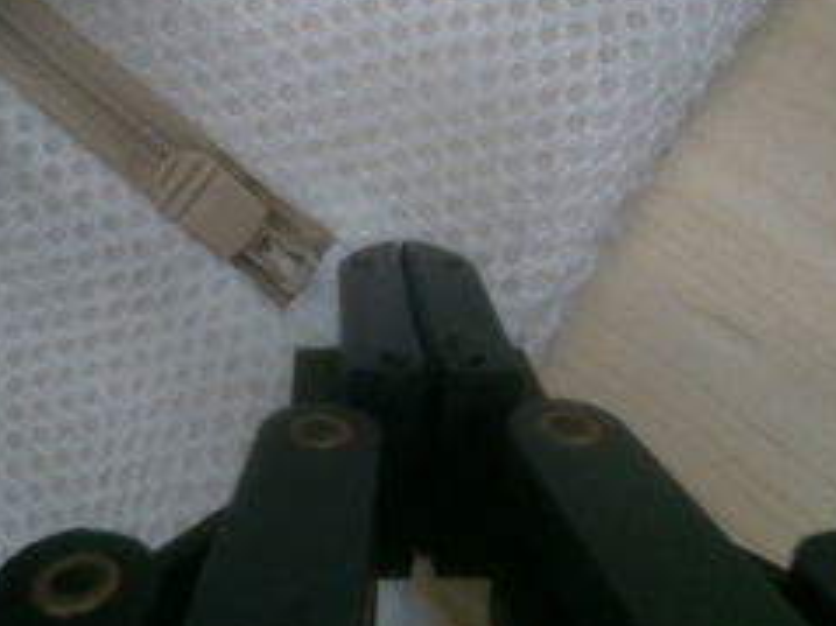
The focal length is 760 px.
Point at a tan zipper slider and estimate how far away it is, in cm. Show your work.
Location: (204, 201)
Edge pixels: (212, 251), (258, 198)
Apparent span = √((258 - 212)² + (251 - 198)²) = 70 px
Real span ≈ 1.1 cm
Depth = focal length × real span / apparent span = 760 × 1.1 / 70 = 11.9 cm
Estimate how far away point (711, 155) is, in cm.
10.8
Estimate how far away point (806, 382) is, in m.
0.104
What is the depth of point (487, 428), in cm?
6.4
